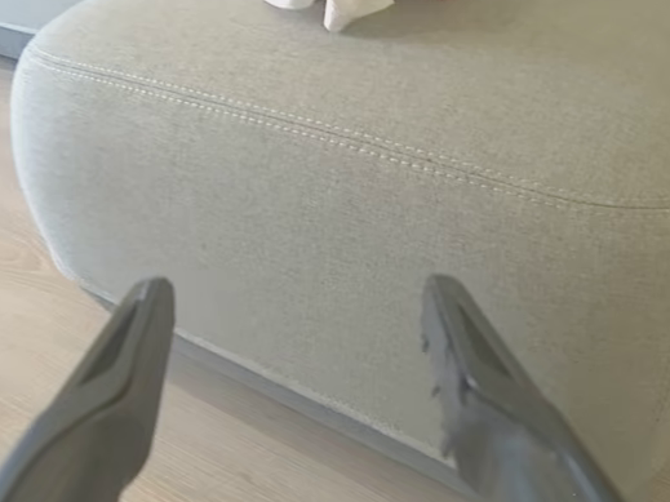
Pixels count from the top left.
The seat at 399,110 has a depth from the camera of 0.372 meters.
Seen from the camera, the spot at pixel 293,159 lies at a depth of 0.390 meters.
The spot at pixel 600,270 appears at a camera distance of 0.333 meters.
Judging by eye, the spot at pixel 475,462 is 0.090 meters from the camera.
In this image, the depth of the spot at pixel 315,417 is roughly 0.564 meters.
The straight-line distance between the spot at pixel 315,417 and the seat at 399,110 is 0.304 meters.
